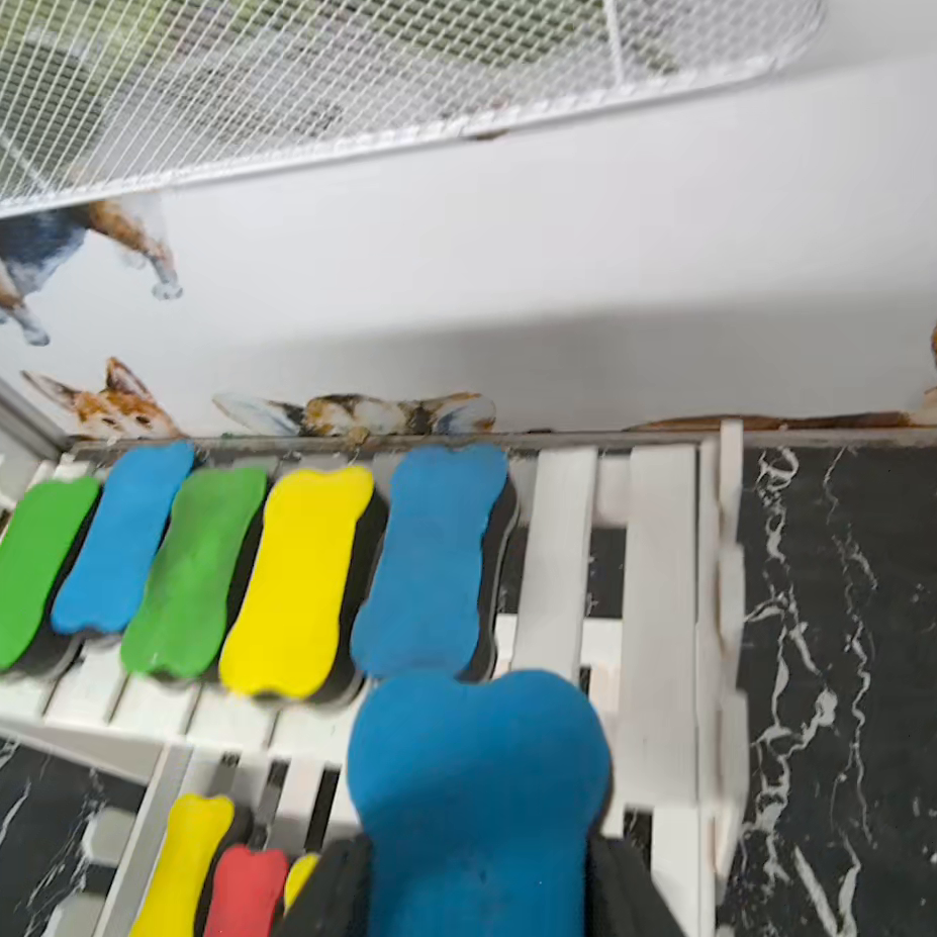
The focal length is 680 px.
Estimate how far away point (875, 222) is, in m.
0.40
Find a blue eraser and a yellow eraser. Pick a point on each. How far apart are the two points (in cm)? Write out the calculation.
Blue eraser: pixel (101, 591), depth ≈ 23.1 cm
Yellow eraser: pixel (283, 655), depth ≈ 19.6 cm
Offset in the image plane ≈ 7.3 cm
Depth offset = 23.1 - 19.6 = 3.5 cm
Distance = sqrt(offset in the image plane^2 + depth offset^2) = sqrt(7.3^2 + 3.5^2) = 8.1 cm
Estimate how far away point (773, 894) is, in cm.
38.0
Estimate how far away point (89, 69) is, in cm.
26.9
